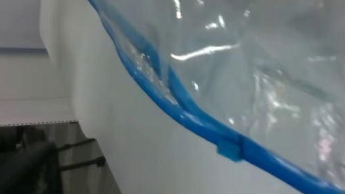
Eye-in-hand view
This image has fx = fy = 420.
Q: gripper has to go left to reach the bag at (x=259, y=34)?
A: No
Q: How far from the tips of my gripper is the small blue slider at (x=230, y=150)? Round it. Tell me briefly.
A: About 4 cm.
